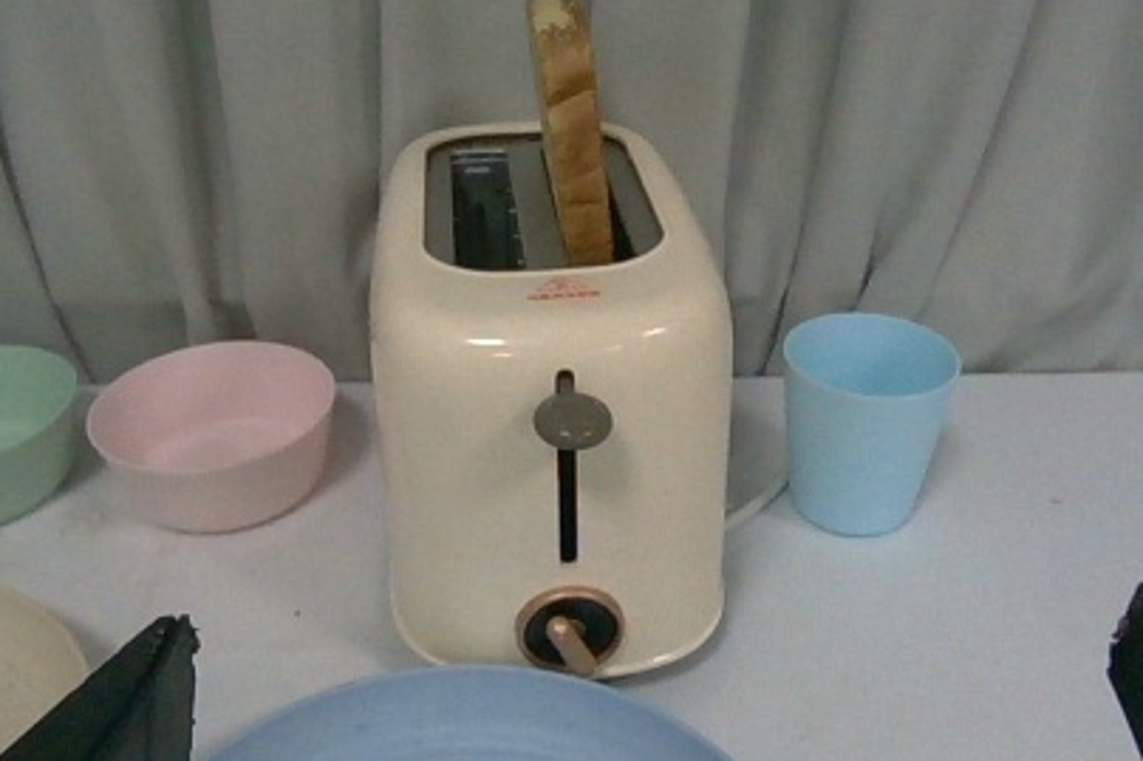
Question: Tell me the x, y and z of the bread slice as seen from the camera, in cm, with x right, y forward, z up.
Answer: (1.4, 40.8, 12.8)

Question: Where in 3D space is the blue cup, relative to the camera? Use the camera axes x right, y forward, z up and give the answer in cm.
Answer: (14.5, 49.0, -4.0)

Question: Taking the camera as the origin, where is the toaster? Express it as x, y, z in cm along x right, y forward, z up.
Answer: (1.1, 35.7, -0.9)

